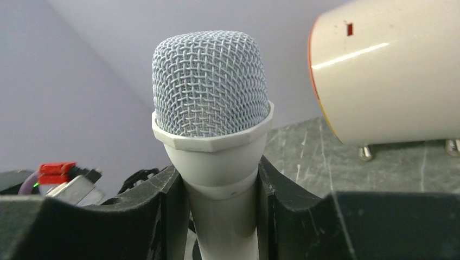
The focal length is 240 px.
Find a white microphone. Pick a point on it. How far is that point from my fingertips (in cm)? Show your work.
Where the fingertips would meet: pixel (225, 158), depth: about 14.9 cm
White microphone: pixel (213, 114), depth: about 7.7 cm
Forward = object depth - fingertip depth = 7.7 - 14.9 = -7.2 cm
Right of the fingertips: about -0.1 cm
Down from the fingertips: about -2.4 cm
Straight-line distance = sqrt(forward^2 + right^2 + down^2) = sqrt((-7.2)^2 + (-0.1)^2 + (-2.4)^2) = 7.6 cm
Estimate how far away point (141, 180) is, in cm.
50.9
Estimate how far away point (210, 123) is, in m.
0.08
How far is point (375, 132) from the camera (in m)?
0.36
